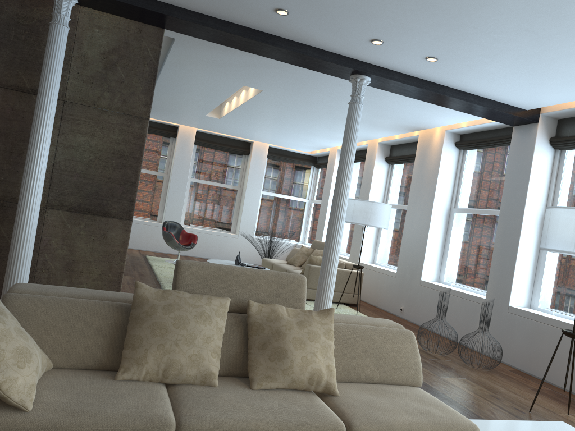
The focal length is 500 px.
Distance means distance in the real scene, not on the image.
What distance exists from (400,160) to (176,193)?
5316 millimetres

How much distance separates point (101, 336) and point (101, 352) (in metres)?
0.08

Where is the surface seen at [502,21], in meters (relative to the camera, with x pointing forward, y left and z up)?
(3.75, -1.62, 1.46)

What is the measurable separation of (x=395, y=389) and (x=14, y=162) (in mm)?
3790

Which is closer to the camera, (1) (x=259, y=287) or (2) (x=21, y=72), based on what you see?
(1) (x=259, y=287)

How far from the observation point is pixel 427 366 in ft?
16.9

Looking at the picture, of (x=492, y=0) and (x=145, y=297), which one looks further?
(x=492, y=0)

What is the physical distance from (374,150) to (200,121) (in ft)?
12.2

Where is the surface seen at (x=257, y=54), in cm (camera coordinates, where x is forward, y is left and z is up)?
(516, 31, 167)

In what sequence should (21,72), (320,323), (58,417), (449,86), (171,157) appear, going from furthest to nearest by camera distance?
(171,157), (449,86), (21,72), (320,323), (58,417)

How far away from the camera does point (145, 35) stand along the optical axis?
4.82 metres

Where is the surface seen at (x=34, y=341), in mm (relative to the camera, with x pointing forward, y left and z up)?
(2166, 1100, -548)

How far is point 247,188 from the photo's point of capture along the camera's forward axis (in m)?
12.2

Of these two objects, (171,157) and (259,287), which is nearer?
(259,287)

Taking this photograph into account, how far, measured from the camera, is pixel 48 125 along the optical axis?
4322mm

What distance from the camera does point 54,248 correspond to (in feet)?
15.2

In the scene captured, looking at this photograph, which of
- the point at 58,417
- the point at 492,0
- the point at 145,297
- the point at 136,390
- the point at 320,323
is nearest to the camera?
the point at 58,417

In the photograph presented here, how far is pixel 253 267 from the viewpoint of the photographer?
792 centimetres

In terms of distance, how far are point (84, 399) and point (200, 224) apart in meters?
10.2

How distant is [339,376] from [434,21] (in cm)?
283

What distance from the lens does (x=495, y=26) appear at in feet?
12.6

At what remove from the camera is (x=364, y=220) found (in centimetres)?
734

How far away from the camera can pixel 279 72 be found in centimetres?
600
